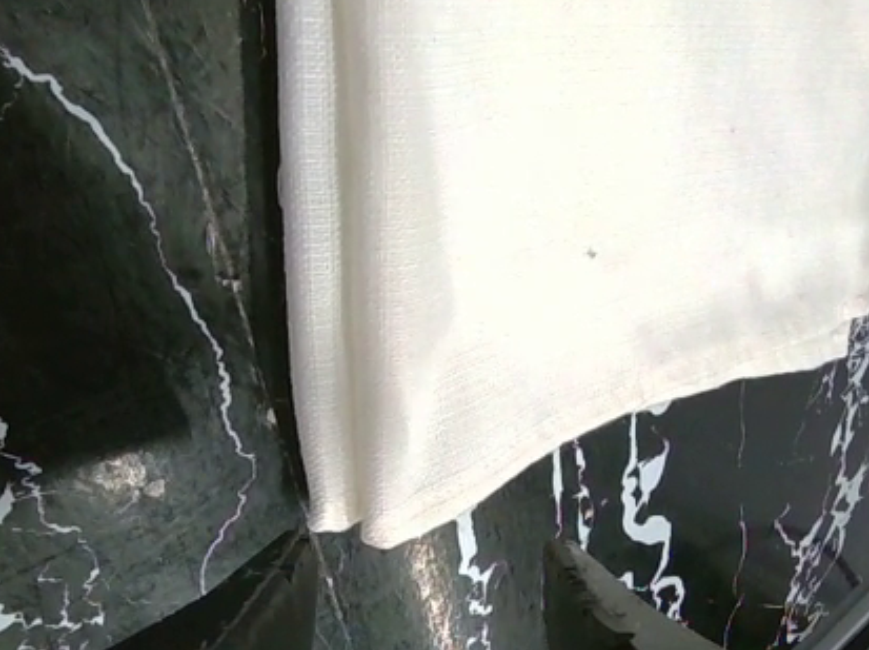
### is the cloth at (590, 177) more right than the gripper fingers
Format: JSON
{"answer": true}

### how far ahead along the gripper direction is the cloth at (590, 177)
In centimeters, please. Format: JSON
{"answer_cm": 9.6}

